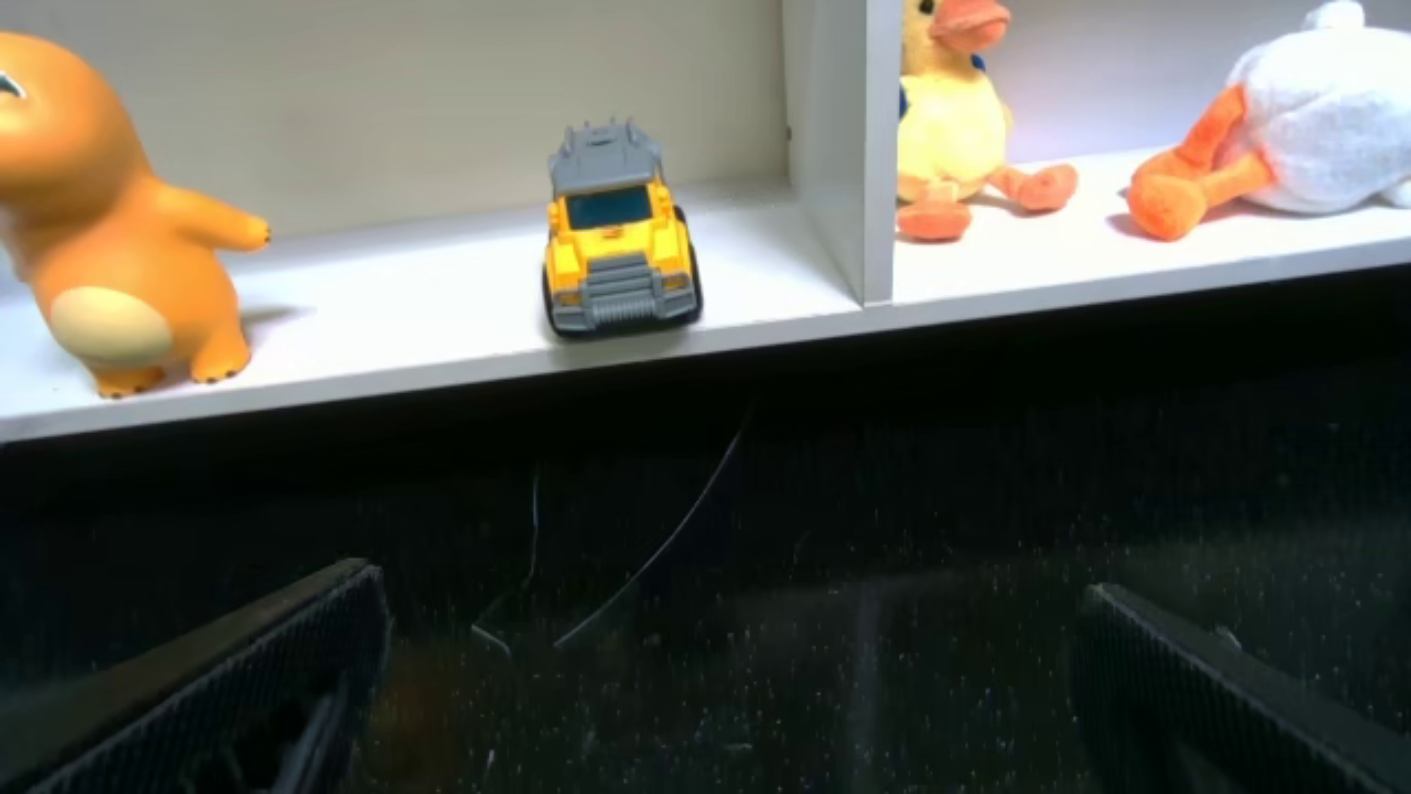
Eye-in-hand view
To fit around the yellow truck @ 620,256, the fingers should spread 5.4 cm.
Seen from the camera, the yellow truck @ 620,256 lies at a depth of 27.1 cm.
